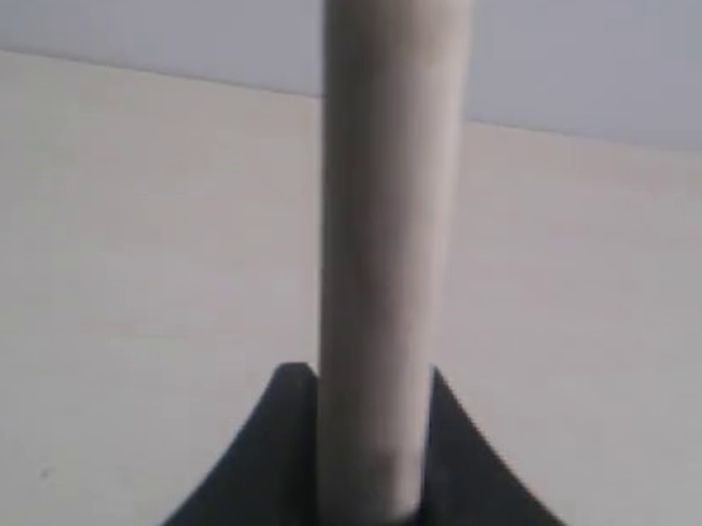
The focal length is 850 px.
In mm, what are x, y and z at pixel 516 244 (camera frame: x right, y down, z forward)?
(95, -11, 489)

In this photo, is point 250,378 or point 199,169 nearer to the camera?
point 250,378

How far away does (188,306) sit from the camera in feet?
1.371

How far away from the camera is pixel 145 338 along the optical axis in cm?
40.0

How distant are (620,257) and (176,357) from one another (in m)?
0.260

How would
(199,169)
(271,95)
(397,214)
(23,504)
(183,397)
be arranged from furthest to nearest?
1. (271,95)
2. (199,169)
3. (183,397)
4. (23,504)
5. (397,214)

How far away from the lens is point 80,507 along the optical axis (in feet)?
1.117

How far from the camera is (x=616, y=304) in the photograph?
1.538 ft

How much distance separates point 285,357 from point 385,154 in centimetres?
34.2

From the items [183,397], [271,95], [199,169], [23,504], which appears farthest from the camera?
[271,95]

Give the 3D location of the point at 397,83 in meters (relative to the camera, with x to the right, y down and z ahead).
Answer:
(0.004, -0.014, 0.067)

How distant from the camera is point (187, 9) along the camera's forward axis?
498mm

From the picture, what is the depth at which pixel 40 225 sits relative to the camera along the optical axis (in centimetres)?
43.7

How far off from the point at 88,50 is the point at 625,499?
392 millimetres

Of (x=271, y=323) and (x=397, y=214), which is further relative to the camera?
(x=271, y=323)

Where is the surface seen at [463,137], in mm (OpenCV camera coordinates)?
(73, -82, 549)

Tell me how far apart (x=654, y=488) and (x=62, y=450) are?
0.842ft

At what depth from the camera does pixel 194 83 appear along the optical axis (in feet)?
1.774

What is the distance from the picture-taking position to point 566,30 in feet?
1.646

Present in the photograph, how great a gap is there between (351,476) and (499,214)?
42.9 cm

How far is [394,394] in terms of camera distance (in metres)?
0.082

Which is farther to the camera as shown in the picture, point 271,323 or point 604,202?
point 604,202

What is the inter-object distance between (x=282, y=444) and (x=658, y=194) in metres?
0.495
